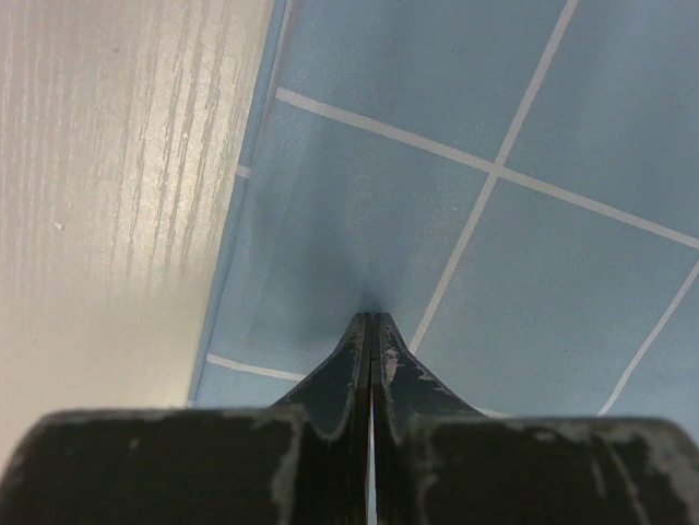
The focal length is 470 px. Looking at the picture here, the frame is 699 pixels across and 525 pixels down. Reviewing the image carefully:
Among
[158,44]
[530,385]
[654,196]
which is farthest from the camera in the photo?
[530,385]

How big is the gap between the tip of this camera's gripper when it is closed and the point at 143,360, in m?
0.072

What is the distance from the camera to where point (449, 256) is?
14.0 centimetres

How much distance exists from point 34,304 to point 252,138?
80mm

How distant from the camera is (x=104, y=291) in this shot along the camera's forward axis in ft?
0.457

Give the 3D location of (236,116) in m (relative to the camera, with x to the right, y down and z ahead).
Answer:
(-0.028, -0.037, 0.121)

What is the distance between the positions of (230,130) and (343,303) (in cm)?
5.9

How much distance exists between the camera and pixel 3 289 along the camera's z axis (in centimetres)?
13.7

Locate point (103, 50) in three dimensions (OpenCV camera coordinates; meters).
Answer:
(-0.057, -0.049, 0.113)

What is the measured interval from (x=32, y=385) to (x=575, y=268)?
173mm

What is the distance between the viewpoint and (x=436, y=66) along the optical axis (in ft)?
0.388

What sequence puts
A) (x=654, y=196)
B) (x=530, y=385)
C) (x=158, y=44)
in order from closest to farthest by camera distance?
(x=158, y=44) < (x=654, y=196) < (x=530, y=385)

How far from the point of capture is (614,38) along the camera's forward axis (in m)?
0.118

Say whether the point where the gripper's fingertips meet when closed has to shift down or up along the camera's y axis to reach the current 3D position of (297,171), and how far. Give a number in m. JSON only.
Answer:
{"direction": "up", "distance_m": 0.043}

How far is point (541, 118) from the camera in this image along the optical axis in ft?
0.411

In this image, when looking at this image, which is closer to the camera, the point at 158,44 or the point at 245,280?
the point at 158,44

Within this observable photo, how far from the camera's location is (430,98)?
12.2cm

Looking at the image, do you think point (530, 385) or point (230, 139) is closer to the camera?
point (230, 139)

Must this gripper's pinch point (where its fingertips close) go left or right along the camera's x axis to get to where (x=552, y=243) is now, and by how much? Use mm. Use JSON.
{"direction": "right", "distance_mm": 54}

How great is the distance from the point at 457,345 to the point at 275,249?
0.066 metres

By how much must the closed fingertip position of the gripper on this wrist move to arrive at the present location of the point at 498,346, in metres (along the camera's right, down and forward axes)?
(0.043, 0.009, 0.006)

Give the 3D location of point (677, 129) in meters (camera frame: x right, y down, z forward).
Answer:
(0.094, -0.038, 0.129)

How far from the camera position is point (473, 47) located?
11.7cm

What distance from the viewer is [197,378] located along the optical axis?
0.507 ft

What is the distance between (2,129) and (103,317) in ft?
0.181
